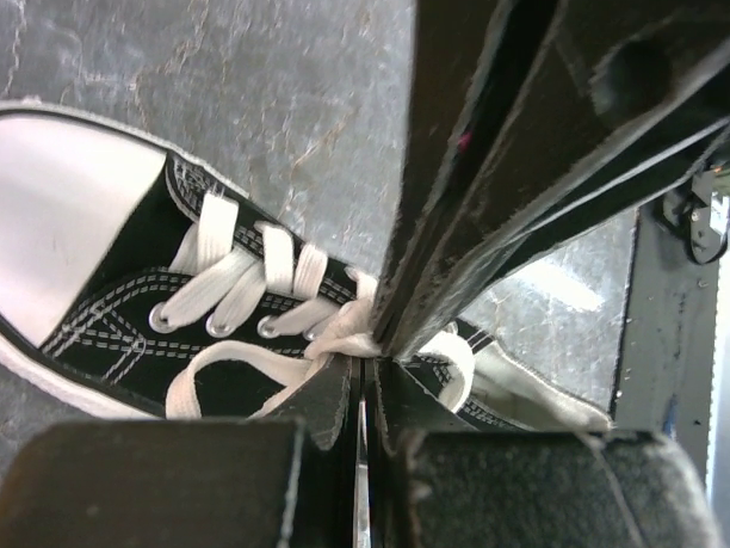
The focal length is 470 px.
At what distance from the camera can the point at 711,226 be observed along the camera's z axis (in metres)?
0.39

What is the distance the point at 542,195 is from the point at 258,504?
2.11 inches

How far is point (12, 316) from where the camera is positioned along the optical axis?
0.13 m

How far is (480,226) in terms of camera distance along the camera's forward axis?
0.07 m

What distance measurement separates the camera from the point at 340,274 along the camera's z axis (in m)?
0.15

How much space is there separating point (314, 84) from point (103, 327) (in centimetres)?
15.3

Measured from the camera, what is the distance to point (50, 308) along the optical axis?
132 mm

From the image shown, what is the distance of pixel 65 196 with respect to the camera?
5.23 inches

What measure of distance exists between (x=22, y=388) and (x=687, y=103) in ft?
0.65

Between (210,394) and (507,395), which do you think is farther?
(507,395)

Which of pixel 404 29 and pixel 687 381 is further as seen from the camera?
pixel 687 381

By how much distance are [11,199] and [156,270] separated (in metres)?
0.04

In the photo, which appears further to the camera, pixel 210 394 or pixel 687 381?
pixel 687 381

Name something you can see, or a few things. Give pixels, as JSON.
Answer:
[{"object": "bunched white lace", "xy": [340, 338]}]

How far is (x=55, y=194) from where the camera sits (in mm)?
132

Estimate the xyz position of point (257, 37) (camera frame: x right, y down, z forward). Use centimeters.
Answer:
(-5.1, -11.1, 22.0)

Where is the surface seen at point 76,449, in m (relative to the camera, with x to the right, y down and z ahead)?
(-0.020, 0.012, 0.032)

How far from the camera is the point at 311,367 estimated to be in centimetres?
12.9
